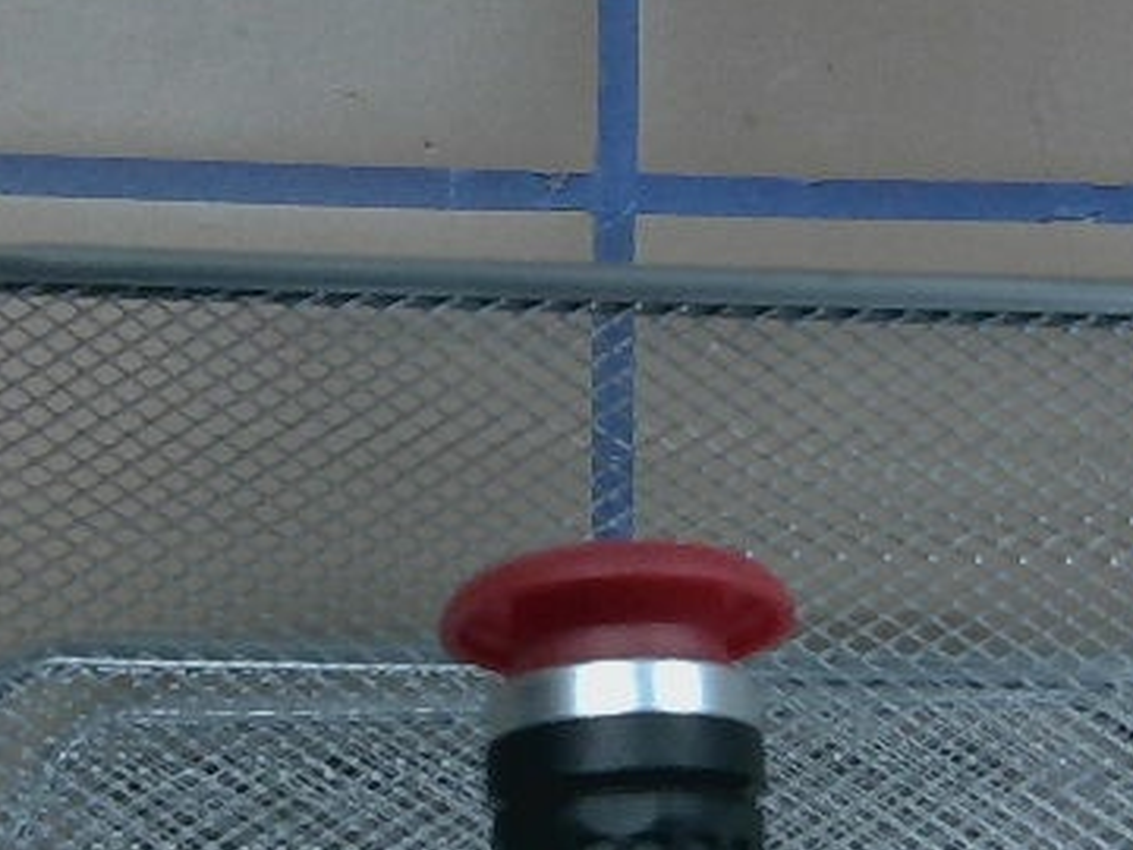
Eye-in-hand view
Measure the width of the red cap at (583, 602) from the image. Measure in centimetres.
1.3 cm
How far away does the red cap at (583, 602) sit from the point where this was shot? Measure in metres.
0.165 m
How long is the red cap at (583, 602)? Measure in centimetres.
4.0 cm
